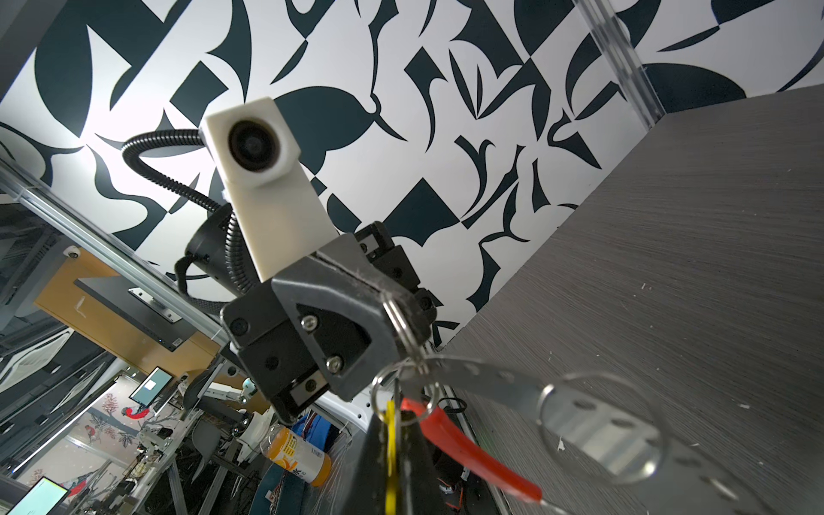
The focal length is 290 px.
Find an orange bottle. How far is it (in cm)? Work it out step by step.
Pixel: (284, 447)
Opposite edges: (267, 436), (328, 476)
Size in the image = sqrt((328 - 267)**2 + (476 - 436)**2) = 73 px
Real size ~ 17.0 cm
Depth = focal length * real size / size in the image = 290 * 17.0 / 73 = 67.5 cm
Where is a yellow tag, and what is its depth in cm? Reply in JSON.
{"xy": [390, 404], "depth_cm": 9.1}
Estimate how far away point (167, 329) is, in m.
0.634
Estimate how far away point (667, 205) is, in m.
0.481
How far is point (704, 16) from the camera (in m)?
0.496
